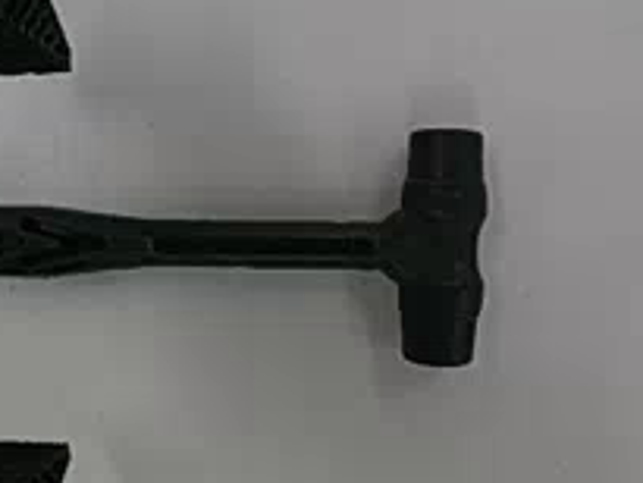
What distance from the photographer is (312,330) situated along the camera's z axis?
0.219m

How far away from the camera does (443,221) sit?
0.198 metres

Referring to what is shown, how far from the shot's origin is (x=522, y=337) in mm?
226

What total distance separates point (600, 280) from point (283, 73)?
0.409 ft

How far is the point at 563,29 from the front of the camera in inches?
8.69

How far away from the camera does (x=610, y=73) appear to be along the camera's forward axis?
22.3cm

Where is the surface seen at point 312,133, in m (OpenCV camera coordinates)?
(-0.003, -0.034, 0.215)

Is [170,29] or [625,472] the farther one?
[625,472]

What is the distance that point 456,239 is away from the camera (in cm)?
19.9

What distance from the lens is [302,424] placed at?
0.724 feet

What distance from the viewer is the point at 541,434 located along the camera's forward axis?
0.229 meters

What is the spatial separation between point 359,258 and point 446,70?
6.8cm

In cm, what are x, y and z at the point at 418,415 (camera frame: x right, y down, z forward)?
(3.2, 5.8, 22.4)

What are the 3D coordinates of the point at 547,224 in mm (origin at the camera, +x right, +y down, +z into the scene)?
(74, -6, 224)

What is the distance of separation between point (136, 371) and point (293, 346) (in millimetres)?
50

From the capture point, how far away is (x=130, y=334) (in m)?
0.214

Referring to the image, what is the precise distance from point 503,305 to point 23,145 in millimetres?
160

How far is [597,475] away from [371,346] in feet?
0.301

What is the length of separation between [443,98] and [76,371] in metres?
0.145
